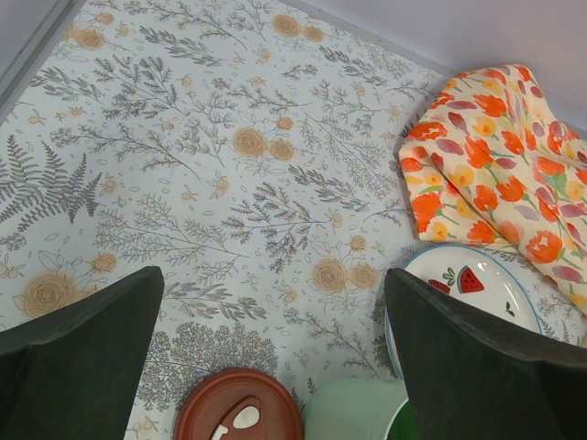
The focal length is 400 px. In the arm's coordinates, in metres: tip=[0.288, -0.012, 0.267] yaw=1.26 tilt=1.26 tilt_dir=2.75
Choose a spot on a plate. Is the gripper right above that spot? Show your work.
Plate: pixel (476, 280)
Going straight down, the gripper lands at: (208, 339)
Offset right in the picture ≈ 0.317 m
Offset up in the picture ≈ 0.078 m
Picture right, in the arm's axes = (cos(yaw), sin(yaw)) = (cos(1.26), sin(1.26)) = (0.306, 0.952)
Picture up, in the arm's axes = (-sin(yaw), cos(yaw)) = (-0.952, 0.306)
Move = offset right × picture right + offset up × picture up = 0.317 × (0.306, 0.952) + 0.078 × (-0.952, 0.306) = (0.023, 0.326) m
New position = tip + move = (0.288, -0.012) + (0.023, 0.326) = (0.311, 0.314) m
Distance to move = √(0.023² + 0.326²) = 0.327 m
Lined up (within 0.02 m)? 0.327 ≥ 0.02, so no
